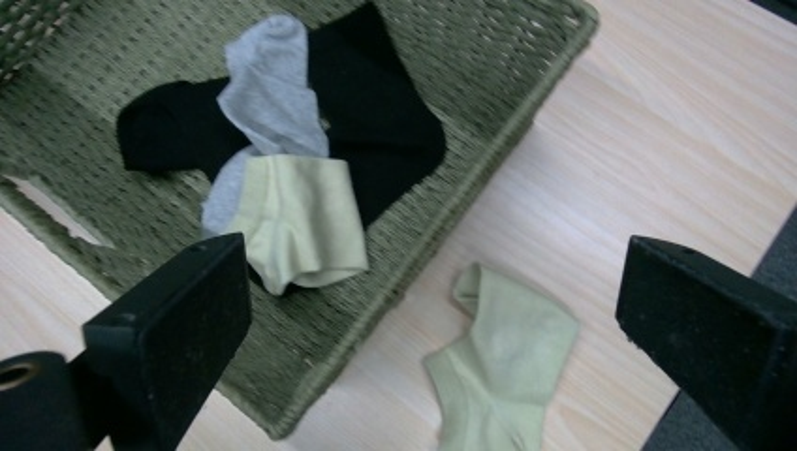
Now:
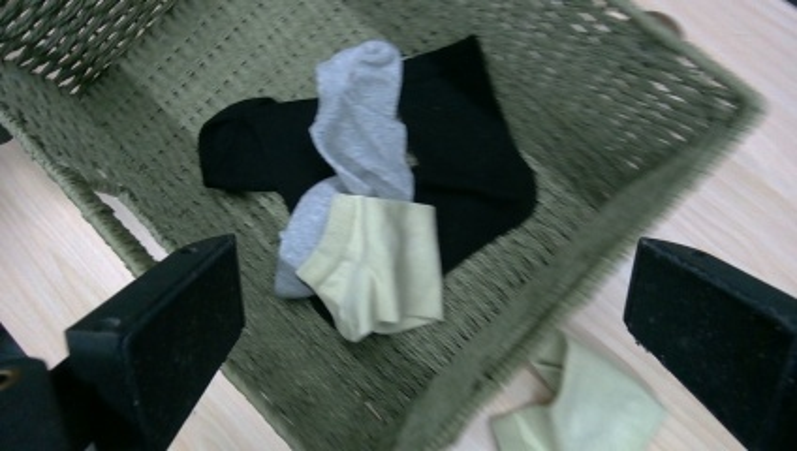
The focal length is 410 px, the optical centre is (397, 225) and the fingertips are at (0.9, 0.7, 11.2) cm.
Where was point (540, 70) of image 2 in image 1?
[431, 24]
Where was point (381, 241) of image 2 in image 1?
[294, 195]
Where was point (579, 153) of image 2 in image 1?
[482, 100]
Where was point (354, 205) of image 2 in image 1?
[267, 165]
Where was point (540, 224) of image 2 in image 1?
[451, 169]
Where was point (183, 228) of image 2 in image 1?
[107, 211]
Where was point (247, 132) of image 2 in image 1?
[164, 115]
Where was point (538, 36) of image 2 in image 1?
out of view
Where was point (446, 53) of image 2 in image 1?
[348, 22]
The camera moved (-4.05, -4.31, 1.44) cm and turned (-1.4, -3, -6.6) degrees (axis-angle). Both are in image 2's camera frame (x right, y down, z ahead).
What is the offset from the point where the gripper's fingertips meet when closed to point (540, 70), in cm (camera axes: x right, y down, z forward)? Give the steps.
Same point in image 1: (431, 24)
Lens distortion: small
Without the rotation = (431, 24) rotated by (1.4, 3, 6.6) degrees = (477, 17)
Parallax in x = 477 - 540 = -63 px
Pixels from centre = 477 - 397 = 80 px
Depth = (focal length × move right - pixels from centre × move ahead) / parallax = (410 × (-4.05) - 80 × 1.44) / (-63) = (-1660.5 - 115.2) / (-63) = -1775.7 / (-63) = 28.2 cm
Right of the camera = (x - centre x) × depth / focal length = (540 - 397) × 28.2 / 410 = 9.8 cm
Down from the camera = (y - centre y) × depth / focal length = (70 - 225) × 28.2 / 410 = -10.7 cm
From the fingertips = (right, down, depth) - fingertips = (9.8, -10.7, 28.2) - (0.9, 0.7, 11.2) = (8.9, -11.4, 17.0) cm
Would the fingertips close on that exact spot? no
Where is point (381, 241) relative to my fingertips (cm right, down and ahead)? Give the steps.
Same point in image 1: (294, 195)
Lens distortion: small
Without the rotation = (294, 195) rotated by (1.4, 3, 6.6) degrees = (321, 175)
Parallax in y = 175 - 241 = -66 px
Pixels from centre = 175 - 225 = -50 px
Depth = (focal length × move down - pixels from centre × move ahead) / parallax = (410 × (-4.31) - (-50) × 1.44) / (-66) = (-1767.1 - (-72)) / (-66) = -1695.1 / (-66) = 25.7 cm
Right of the camera = (x - centre x) × depth / focal length = (381 - 397) × 25.7 / 410 = -1.0 cm
Down from the camera = (y - centre y) × depth / focal length = (241 - 225) × 25.7 / 410 = 1.0 cm
From the fingertips = (right, down, depth) - fingertips = (-1.0, 1.0, 25.7) - (0.9, 0.7, 11.2) = (-1.9, 0.3, 14.5) cm
Would the fingertips close on that exact spot? no
